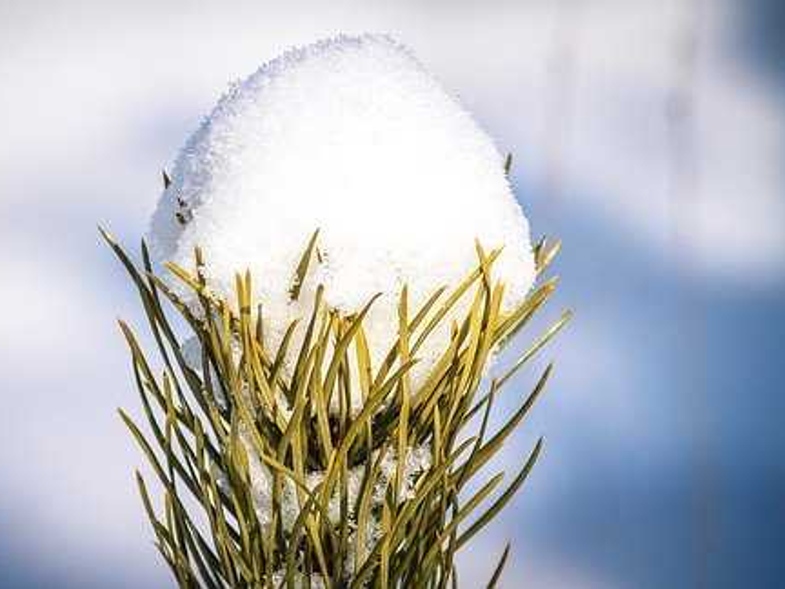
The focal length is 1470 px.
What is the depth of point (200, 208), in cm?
30.7
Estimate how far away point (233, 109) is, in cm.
31.7
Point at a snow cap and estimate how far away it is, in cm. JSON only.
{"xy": [342, 188], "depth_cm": 29.8}
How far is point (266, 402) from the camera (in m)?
0.308
